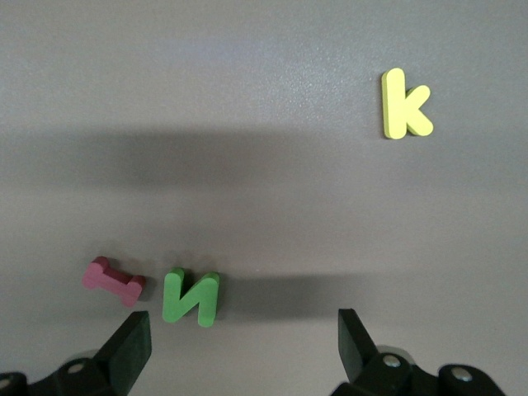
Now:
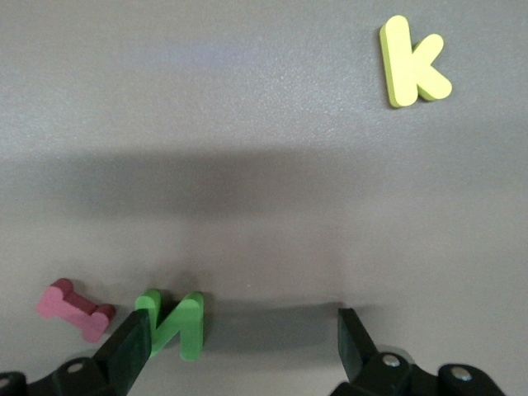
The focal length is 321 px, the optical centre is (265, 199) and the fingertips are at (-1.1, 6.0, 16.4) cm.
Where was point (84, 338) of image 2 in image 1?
[122, 303]
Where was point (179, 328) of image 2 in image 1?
[198, 301]
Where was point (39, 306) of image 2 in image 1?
[83, 279]
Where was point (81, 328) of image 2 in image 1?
[119, 295]
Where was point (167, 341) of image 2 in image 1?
[187, 310]
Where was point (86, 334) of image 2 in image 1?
[123, 300]
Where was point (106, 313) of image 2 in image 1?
[139, 282]
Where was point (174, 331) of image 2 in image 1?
[194, 302]
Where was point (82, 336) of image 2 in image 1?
[121, 301]
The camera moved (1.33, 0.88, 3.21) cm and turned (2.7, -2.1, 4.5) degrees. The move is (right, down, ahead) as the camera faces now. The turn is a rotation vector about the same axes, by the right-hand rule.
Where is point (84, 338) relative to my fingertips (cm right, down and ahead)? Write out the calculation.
Same point in image 1: (122, 303)
Lens distortion: small
Without the rotation = (122, 303) rotated by (-2.7, 2.1, -4.5) degrees = (143, 329)
Disparity in x = 143 - 84 = 59 px
Pixels from centre = 143 - 265 = -122 px
Depth = (focal length · move right - pixels from centre · move ahead) / disparity = (321 · 1.33 - (-122) · 3.21) / 59 = (426.93 - (-391.62)) / 59 = 818.55 / 59 = 13.9 cm
Right of the camera ≈ -8.0 cm
Down from the camera ≈ 6.1 cm
Offset = (right, down, depth) - fingertips = (-8.0, 6.1, 13.9) - (-1.1, 6.0, 16.4) = (-6.9, 0.1, -2.5) cm
Between the fingers? no
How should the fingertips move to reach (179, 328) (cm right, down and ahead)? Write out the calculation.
Same point in image 1: (198, 301)
Lens distortion: small
Without the rotation = (198, 301) rotated by (-2.7, 2.1, -4.5) degrees = (218, 322)
Disparity in x = 218 - 179 = 39 px
Pixels from centre = 218 - 265 = -47 px
Depth = (focal length · move right - pixels from centre · move ahead) / disparity = (321 · 1.33 - (-47) · 3.21) / 39 = (426.93 - (-150.87)) / 39 = 577.8 / 39 = 14.8 cm
Right of the camera = (x - centre x) · depth / focal length = (179 - 265) · 14.8 / 321 = -4.0 cm
Down from the camera = (y - centre y) · depth / focal length = (328 - 199) · 14.8 / 321 = 5.9 cm
Offset = (right, down, depth) - fingertips = (-4.0, 5.9, 14.8) - (-1.1, 6.0, 16.4) = (-2.9, -0.1, -1.6) cm
Between the fingers? maybe
